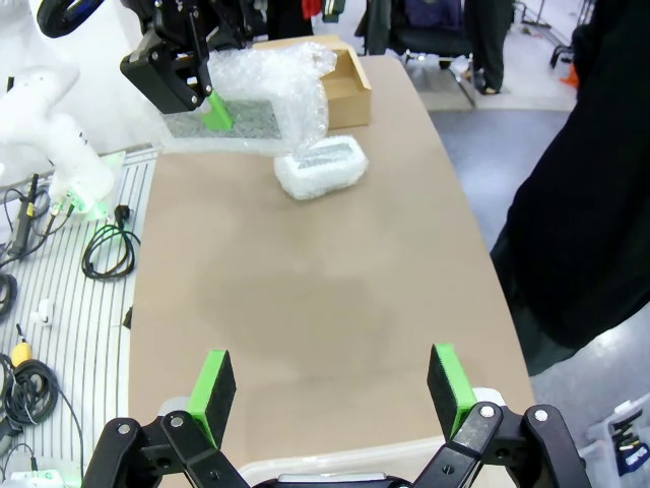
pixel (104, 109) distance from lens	5 feet
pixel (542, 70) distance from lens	8 feet
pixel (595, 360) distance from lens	4 feet
